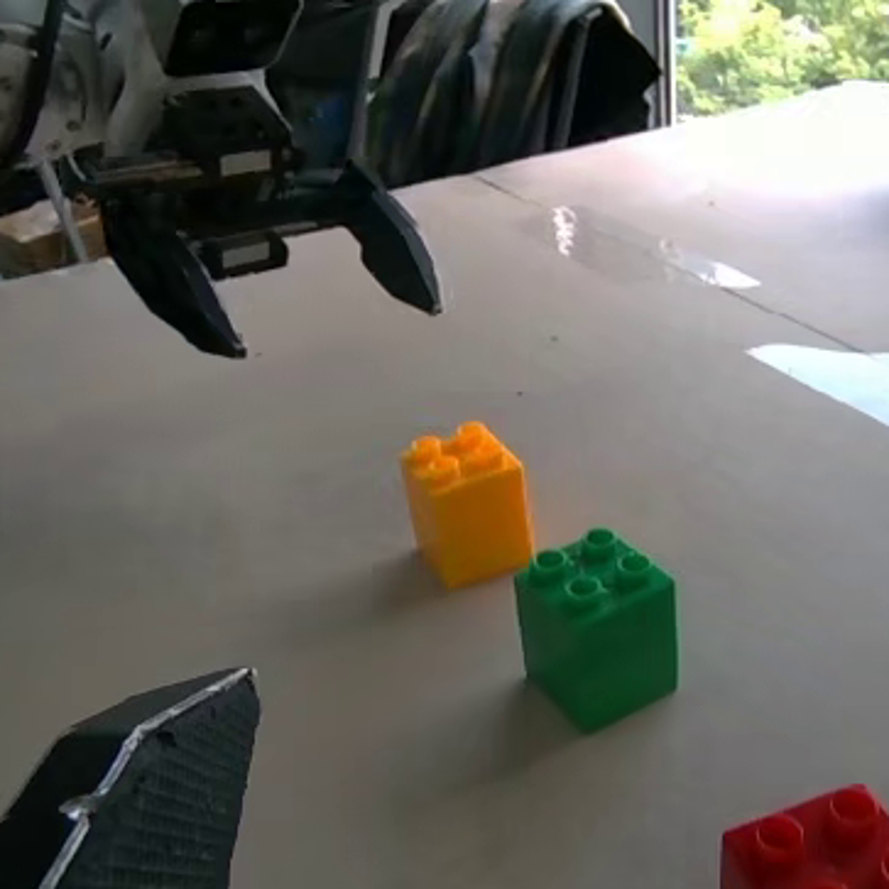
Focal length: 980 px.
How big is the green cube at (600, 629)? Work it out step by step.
True size ~ 4.6 cm
Endpoints: (561, 550), (639, 706)
Size in the image = sqrt((639 - 561)**2 + (706 - 550)**2) = 174 px
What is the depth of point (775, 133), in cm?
77.2
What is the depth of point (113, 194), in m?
0.341
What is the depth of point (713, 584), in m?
0.299
